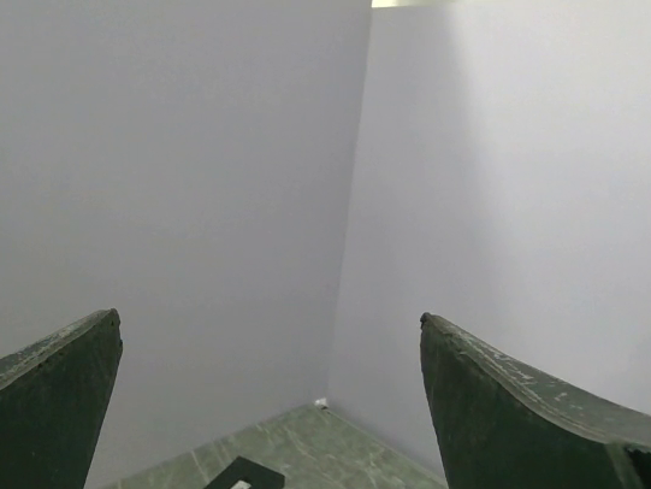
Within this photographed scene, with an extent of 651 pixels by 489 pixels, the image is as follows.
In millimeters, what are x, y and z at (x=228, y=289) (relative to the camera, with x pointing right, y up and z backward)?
(-184, -85, -966)

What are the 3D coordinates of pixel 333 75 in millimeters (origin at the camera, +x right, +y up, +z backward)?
(15, 335, -1044)

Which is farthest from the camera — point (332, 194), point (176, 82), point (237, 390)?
point (332, 194)

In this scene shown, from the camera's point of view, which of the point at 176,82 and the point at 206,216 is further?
the point at 206,216

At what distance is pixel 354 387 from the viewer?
119.1cm

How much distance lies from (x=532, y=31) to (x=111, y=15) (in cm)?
65.2

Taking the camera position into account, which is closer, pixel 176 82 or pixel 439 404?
pixel 439 404

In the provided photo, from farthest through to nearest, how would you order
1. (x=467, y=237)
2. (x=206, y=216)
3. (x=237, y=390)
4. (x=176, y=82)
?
(x=237, y=390), (x=467, y=237), (x=206, y=216), (x=176, y=82)

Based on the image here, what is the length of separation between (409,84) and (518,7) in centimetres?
22.7

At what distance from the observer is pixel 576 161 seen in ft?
2.754

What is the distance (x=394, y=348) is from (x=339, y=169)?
1.302 ft

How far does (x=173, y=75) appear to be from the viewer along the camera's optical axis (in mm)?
797

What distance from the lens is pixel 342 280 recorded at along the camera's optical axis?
3.903ft

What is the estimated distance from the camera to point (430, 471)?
39.99 inches

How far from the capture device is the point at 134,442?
0.884 metres

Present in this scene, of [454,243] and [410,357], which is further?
[410,357]

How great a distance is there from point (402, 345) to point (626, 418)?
103.1 cm

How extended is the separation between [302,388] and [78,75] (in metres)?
0.797

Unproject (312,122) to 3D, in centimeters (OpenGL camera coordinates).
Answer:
(-2.8, 23.9, -103.0)

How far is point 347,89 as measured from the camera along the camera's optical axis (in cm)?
108.2

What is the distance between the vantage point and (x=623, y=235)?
80.2 cm

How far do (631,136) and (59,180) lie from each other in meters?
0.823

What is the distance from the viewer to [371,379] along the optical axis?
1152 mm
